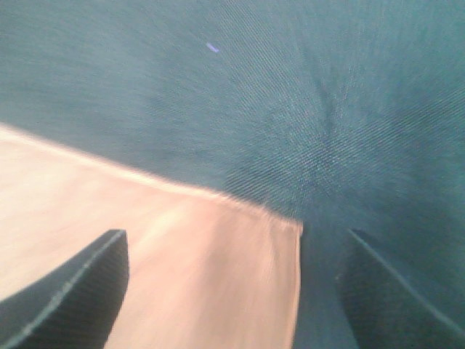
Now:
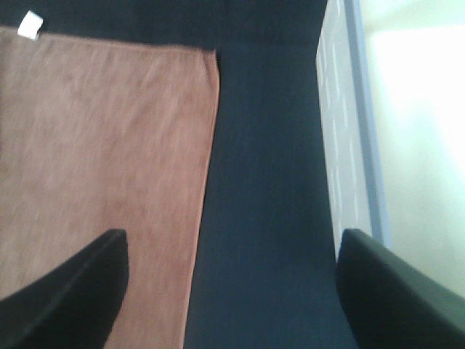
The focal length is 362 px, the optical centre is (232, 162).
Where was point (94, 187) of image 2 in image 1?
out of view
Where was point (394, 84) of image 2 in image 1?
out of view
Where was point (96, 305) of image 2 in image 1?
on the gripper
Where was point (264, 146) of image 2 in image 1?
out of view
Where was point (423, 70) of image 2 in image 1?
out of view
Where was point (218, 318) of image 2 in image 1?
out of view
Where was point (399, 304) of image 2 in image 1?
on the gripper
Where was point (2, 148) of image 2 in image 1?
out of view
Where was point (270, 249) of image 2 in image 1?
out of view
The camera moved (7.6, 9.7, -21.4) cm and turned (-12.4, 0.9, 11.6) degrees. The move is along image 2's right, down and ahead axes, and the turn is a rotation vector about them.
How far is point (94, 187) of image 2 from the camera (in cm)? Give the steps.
In image 1: out of view, so can't triangulate
Depth ≈ 35.8 cm
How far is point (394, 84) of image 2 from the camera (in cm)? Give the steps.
In image 1: out of view, so can't triangulate
Depth ≈ 37.4 cm
